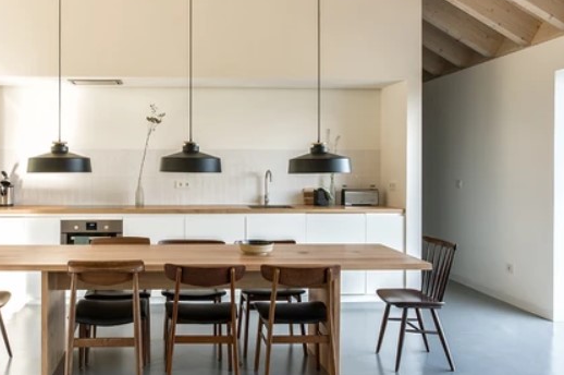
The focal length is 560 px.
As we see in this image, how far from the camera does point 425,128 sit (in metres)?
7.94

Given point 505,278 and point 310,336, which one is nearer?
point 310,336

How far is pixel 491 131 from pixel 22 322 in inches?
204

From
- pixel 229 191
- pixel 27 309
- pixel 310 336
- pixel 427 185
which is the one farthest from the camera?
pixel 427 185

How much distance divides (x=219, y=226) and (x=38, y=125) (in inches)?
93.7

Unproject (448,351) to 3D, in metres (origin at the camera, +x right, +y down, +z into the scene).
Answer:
(1.12, 1.13, 4.18)

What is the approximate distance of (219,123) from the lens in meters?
6.38

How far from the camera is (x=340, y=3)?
5.71m

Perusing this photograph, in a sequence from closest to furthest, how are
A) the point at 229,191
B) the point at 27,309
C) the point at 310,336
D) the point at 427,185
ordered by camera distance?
the point at 310,336 → the point at 27,309 → the point at 229,191 → the point at 427,185

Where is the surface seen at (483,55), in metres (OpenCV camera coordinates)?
(2.23, -1.50, 6.60)

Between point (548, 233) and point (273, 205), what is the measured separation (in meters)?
2.67

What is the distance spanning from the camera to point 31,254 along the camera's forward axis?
3.85 meters

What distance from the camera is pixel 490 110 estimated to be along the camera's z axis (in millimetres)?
6438

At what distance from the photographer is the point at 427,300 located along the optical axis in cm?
428

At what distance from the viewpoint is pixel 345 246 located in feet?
14.9

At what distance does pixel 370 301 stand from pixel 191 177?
235 centimetres

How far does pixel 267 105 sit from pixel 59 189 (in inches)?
101

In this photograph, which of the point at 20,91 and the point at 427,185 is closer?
the point at 20,91

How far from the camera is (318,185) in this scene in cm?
659

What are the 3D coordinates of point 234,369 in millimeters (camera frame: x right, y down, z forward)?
(-306, 1104, 3489)

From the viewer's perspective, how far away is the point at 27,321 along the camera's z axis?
4971 millimetres

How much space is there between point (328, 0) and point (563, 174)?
2720mm

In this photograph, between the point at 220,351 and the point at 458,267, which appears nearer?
the point at 220,351
